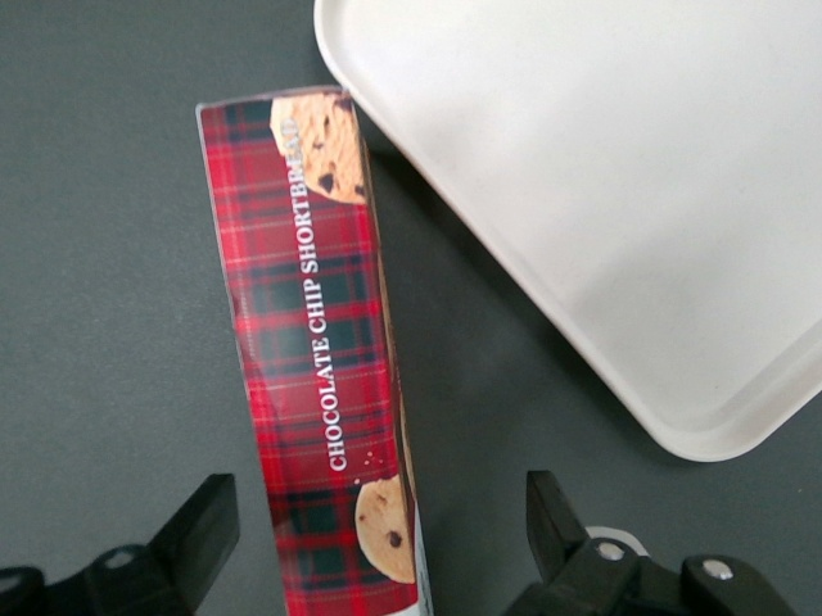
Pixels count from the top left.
The depth of the red cookie box at <319, 361> is 13.0 cm.
Laterally, the red cookie box at <319, 361> lies away from the gripper tips by 1.3 cm left.
In the gripper frame, the vertical correction needed to align with the red cookie box at <319, 361> is 4.5 cm up.
